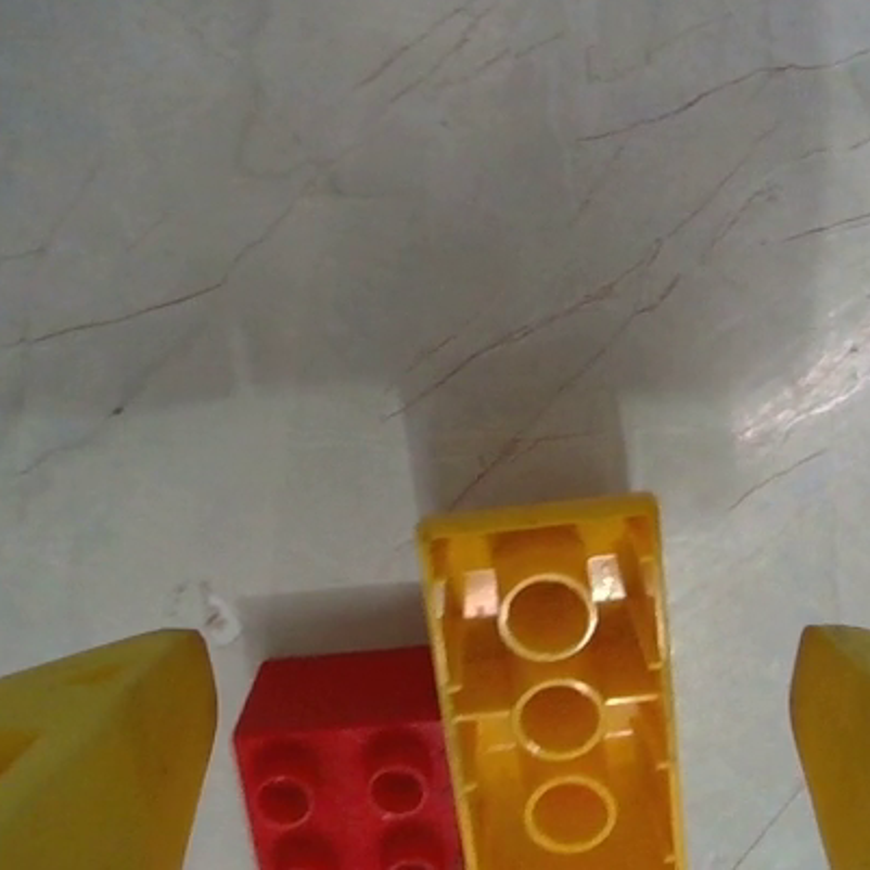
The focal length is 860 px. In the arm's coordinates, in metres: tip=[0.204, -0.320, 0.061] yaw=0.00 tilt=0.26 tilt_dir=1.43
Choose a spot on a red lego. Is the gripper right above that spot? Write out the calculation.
Red lego: pixel (339, 734)
Spot straight below the gripper: (492, 574)
Gap right in the picture: about -0.022 m
Gap up in the picture: about -0.026 m
Picture right, in the arm's axes = (cos(yaw), sin(yaw)) = (cos(0.00), sin(0.00)) = (1.000, 0.000)
Picture up, in the arm's axes = (-sin(yaw), cos(yaw)) = (0.000, 1.000)
Move = gap right * picture right + gap up * picture up = -0.022 * (1.000, 0.000) + (-0.026) * (0.000, 1.000) = (-0.022, -0.026) m
Target = tip + move = (0.204, -0.320) + (-0.022, -0.026) = (0.182, -0.346) m
Distance to move = sqrt((-0.022)^2 + (-0.026)^2) = 0.034 m
Lined up (within 0.02 m)? 0.034 >= 0.02, so no
